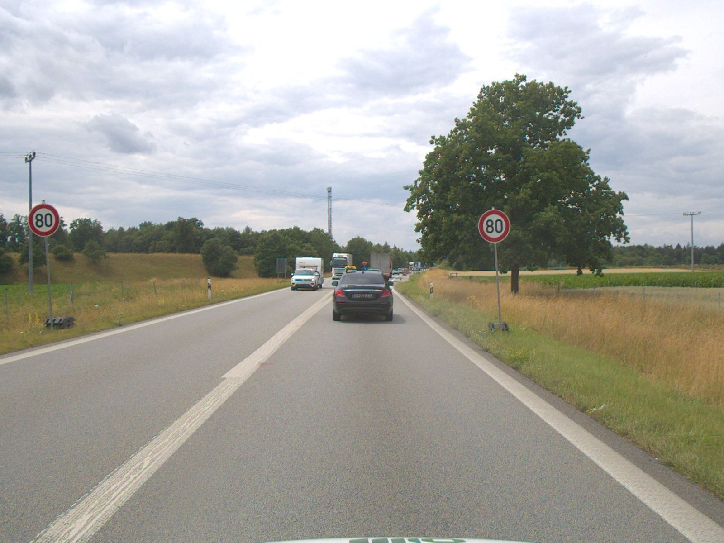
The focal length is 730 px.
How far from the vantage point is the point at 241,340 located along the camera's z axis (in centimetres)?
1563

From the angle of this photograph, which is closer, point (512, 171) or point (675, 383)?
point (675, 383)

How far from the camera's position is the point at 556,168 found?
121ft

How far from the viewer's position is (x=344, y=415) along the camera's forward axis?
7712 mm

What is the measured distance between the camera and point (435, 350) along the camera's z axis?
46.0 feet

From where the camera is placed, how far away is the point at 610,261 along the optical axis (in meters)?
39.1

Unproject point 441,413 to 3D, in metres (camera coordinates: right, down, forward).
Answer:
(0.85, 1.46, 7.83)

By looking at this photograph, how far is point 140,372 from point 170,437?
4.46 meters

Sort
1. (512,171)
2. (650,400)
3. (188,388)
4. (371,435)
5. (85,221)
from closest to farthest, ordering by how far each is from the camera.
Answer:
(371,435) < (650,400) < (188,388) < (85,221) < (512,171)

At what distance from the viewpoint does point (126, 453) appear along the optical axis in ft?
19.8

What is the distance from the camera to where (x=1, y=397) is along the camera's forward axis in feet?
28.3

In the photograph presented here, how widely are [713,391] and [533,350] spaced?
3725mm

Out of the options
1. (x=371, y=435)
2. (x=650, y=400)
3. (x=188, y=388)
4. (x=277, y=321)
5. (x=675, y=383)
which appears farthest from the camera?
(x=277, y=321)

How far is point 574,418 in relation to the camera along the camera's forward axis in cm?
760

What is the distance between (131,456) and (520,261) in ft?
116

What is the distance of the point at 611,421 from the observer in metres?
7.44

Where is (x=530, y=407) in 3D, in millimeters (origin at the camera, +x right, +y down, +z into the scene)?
(1905, 1467, 8263)

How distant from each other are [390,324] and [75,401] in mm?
12879

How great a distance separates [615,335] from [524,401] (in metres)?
10.5

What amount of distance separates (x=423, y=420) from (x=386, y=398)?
4.03 ft

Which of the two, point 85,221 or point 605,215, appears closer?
point 85,221

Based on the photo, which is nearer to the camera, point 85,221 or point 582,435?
point 582,435

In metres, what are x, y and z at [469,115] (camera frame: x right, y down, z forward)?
(5.56, -7.74, 37.82)
